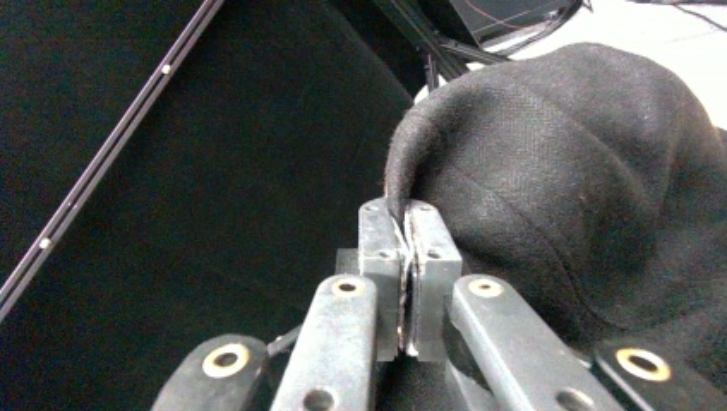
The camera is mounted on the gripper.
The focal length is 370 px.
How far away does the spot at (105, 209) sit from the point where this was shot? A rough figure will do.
0.98 m, roughly.
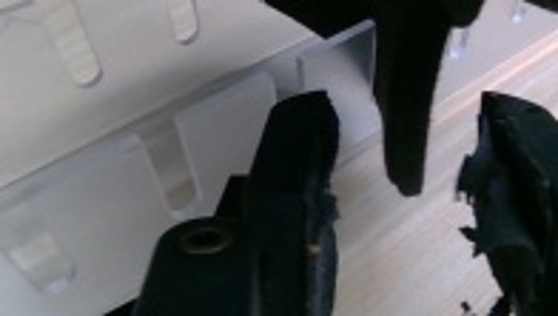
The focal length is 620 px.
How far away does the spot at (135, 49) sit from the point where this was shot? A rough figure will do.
0.22 m, roughly.
